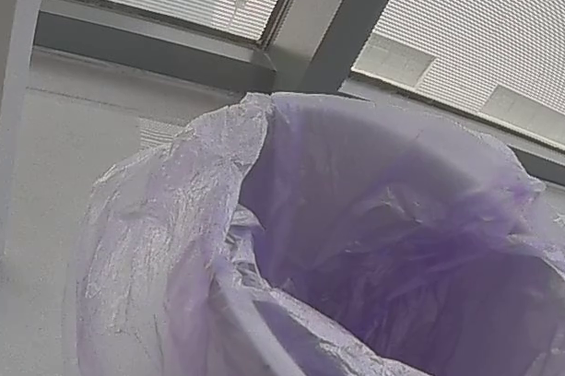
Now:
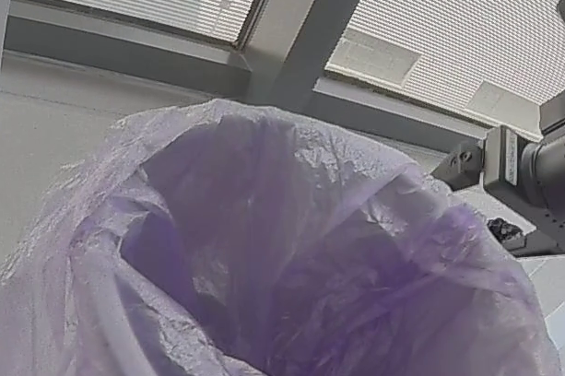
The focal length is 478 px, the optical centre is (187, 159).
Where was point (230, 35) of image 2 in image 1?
[253, 33]
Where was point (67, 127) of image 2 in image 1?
[87, 124]
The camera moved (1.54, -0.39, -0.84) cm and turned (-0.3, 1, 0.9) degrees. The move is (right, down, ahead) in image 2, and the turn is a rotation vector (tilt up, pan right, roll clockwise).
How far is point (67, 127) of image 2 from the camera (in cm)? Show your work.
In image 1: (87, 124)
Lens distortion: small
Corrected for the turn = (87, 124) rotated by (0.3, -1, -0.9) degrees = (78, 123)
Shift in x = 78 − 67 = 11 px
Pixels from centre = 78 − 187 = -109 px
Depth = (focal length × move right − pixels from centre × move ahead) / shift = (478 × 1.54 − (-109) × (-0.84)) / 11 = (736.12 − 91.56) / 11 = 644.56 / 11 = 58.6 cm
